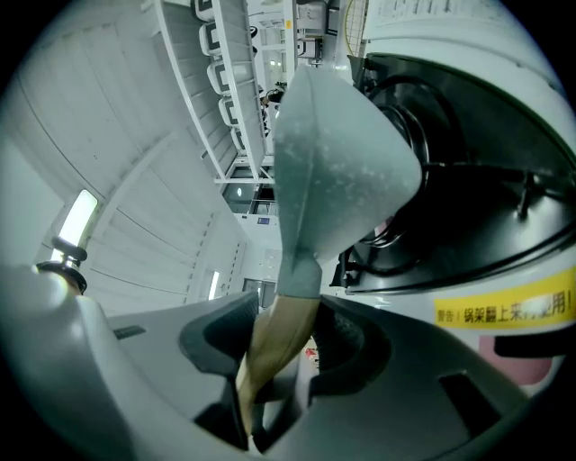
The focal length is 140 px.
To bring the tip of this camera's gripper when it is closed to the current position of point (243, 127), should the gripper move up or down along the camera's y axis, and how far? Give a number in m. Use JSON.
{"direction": "up", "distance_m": 0.895}

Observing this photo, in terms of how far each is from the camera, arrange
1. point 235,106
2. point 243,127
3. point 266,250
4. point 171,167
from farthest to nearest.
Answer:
point 266,250 → point 171,167 → point 243,127 → point 235,106

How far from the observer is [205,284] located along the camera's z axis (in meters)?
2.741

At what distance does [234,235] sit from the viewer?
4.164 meters

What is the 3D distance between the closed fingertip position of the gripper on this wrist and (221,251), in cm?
384.2

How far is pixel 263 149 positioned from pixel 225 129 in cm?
52.7

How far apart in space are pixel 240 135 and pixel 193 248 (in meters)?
2.242

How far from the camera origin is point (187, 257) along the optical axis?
221.8 cm

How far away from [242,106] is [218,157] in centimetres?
65.2

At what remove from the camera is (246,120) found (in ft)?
3.225

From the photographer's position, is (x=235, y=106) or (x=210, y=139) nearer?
(x=235, y=106)

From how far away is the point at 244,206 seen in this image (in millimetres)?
5543

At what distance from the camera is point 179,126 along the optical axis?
57.21 inches

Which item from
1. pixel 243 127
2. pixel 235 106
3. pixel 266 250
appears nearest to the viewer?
pixel 235 106

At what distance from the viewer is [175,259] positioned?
1931 mm

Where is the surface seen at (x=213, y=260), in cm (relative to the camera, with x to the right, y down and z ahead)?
(-180.6, 79.2, 308.9)

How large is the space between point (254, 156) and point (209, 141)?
19.09 inches

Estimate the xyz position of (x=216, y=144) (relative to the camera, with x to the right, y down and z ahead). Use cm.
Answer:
(-76.2, -91.1, 124.3)

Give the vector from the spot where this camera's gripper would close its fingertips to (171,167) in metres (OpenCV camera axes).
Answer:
(-1.775, -0.991, 1.522)

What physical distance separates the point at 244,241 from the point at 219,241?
4.644 feet

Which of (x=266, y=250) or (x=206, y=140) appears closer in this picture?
(x=206, y=140)

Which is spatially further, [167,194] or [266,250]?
[266,250]

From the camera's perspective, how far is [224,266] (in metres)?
3.642

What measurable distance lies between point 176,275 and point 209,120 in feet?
7.913

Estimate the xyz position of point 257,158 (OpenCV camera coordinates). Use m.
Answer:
(-0.326, -0.793, 1.414)

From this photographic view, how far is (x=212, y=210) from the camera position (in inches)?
115.15
